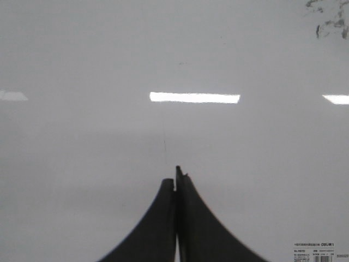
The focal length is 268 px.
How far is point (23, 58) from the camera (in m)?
0.317
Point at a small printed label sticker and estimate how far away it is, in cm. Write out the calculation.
Position in the image: (320, 252)
Edge pixels: (293, 251), (334, 251)
Span in the image = 334 - 293 = 41 px
True span: about 4.5 cm
Depth = focal length * true span / span in the image = 268 * 4.5 / 41 = 29.4 cm
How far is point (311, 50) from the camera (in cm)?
31.1
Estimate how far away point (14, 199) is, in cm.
32.2
